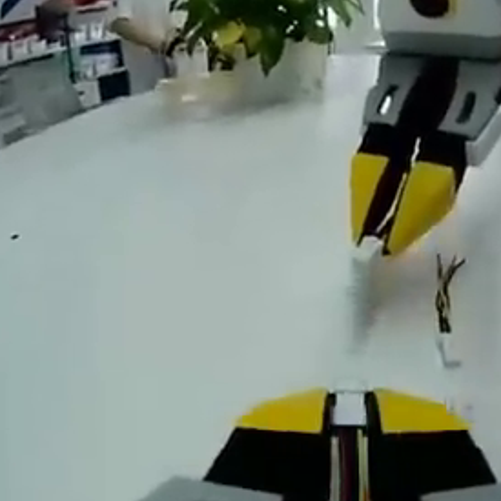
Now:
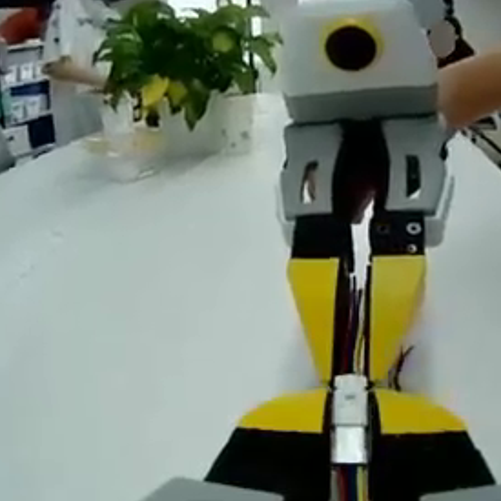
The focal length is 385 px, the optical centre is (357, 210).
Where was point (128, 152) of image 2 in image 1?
[201, 95]
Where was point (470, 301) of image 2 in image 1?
out of view
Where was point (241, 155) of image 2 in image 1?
[314, 102]
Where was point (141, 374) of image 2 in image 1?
[199, 272]
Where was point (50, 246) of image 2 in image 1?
[119, 172]
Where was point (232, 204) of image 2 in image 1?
[302, 142]
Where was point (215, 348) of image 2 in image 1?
[275, 254]
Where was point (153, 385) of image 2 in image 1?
[210, 282]
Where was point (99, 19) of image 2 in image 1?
out of view
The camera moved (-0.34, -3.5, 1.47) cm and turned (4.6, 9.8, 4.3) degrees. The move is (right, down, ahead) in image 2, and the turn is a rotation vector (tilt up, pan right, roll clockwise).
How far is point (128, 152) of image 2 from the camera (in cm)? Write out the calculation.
Same point in image 1: (201, 95)
Lens distortion: too large to triangulate
Depth by eye ≈ 62.3 cm
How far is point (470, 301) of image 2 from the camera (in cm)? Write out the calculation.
Same point in image 1: out of view, so can't triangulate
Depth by eye ≈ 28.3 cm
